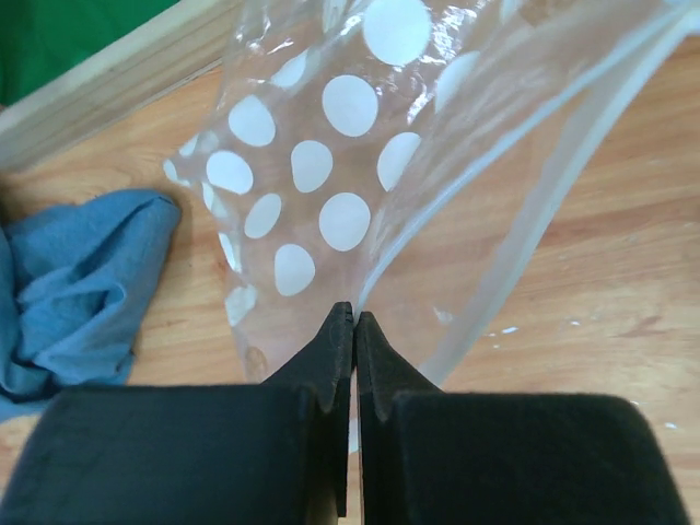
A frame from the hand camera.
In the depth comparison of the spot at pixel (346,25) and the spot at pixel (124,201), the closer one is the spot at pixel (346,25).
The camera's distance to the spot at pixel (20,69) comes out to 333 mm.
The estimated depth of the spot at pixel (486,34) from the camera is 260 mm.
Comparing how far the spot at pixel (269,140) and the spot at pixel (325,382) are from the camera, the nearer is the spot at pixel (325,382).
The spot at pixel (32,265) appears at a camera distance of 337 mm.
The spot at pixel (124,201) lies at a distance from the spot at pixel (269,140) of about 121 mm.
